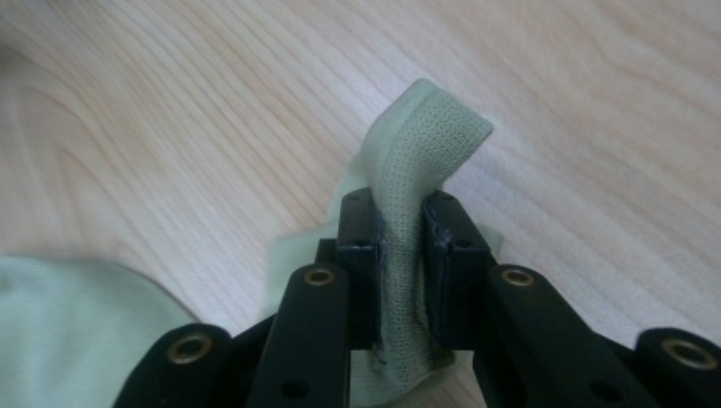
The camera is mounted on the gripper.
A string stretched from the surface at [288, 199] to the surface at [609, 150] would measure 0.111m.
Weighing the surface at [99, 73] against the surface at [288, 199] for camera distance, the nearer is the surface at [288, 199].
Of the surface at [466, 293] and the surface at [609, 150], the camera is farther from the surface at [609, 150].
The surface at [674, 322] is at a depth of 0.107m.
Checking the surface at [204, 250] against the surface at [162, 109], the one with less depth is the surface at [204, 250].
